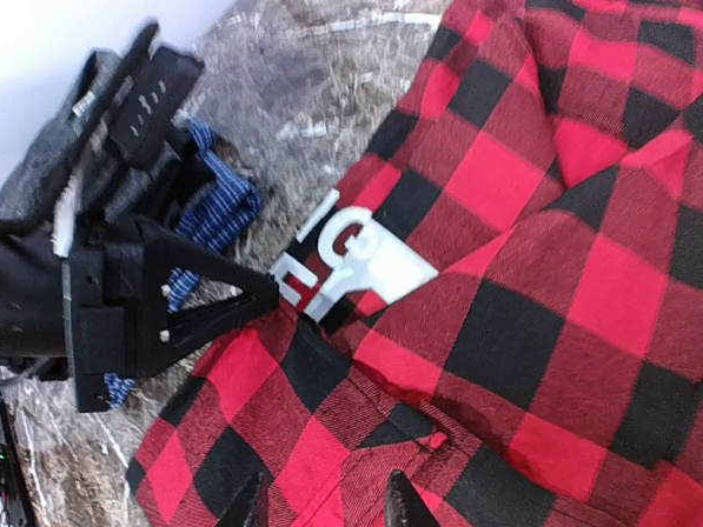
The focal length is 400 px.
To grab the checked cloth at pixel (532, 385), do I steer left or right?
Answer: right
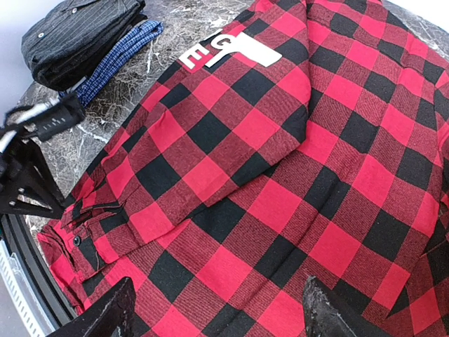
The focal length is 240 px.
To grab the checked shirt at pixel (251, 178), do I steer left or right?
Answer: right
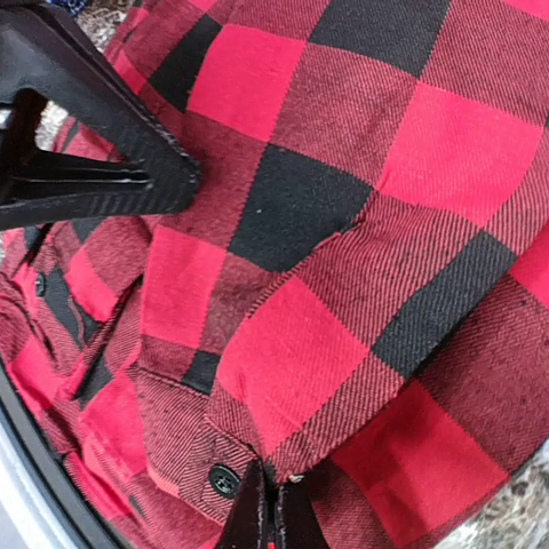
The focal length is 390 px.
To grab the shirt at pixel (392, 286), do I steer left or right?
Answer: right
